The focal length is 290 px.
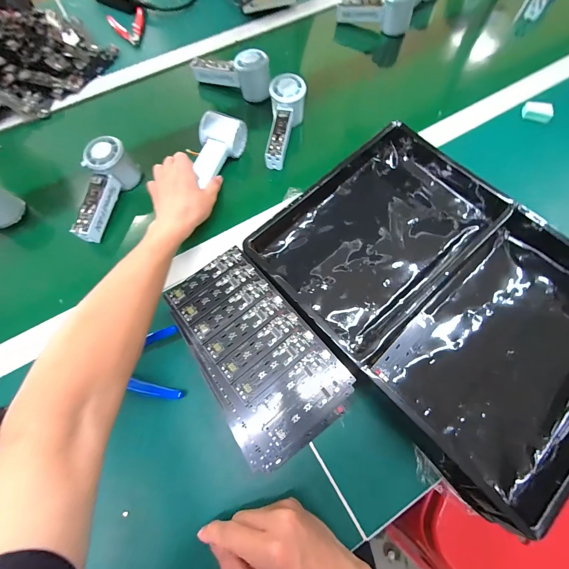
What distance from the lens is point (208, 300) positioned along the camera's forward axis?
1.027ft

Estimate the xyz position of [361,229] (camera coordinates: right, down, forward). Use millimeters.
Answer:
(104, -73, 384)

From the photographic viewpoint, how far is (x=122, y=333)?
254 mm

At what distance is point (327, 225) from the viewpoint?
1.251ft

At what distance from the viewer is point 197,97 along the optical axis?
0.571m

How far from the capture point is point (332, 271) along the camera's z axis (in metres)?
0.359

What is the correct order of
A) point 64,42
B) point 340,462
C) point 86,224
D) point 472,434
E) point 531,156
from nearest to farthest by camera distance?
point 472,434
point 340,462
point 86,224
point 531,156
point 64,42

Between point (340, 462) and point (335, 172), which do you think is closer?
point (340, 462)

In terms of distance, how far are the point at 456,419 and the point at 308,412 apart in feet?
0.491

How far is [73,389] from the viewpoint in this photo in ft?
0.710

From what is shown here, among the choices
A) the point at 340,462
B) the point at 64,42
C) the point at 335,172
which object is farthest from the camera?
the point at 64,42

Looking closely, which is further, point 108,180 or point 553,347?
point 108,180

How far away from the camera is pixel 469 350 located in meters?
0.302

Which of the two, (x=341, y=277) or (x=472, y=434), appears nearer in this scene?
(x=472, y=434)

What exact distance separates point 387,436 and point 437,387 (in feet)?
0.251

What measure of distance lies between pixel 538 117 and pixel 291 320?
0.570 meters

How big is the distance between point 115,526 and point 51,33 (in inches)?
32.19

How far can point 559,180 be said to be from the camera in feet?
1.619

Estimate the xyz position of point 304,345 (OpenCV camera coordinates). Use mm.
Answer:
(20, 62, 291)

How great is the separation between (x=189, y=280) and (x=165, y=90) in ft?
1.528

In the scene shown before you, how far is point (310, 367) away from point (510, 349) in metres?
0.210

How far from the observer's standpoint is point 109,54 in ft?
1.884

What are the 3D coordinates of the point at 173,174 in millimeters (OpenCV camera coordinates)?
(-145, -143, 373)
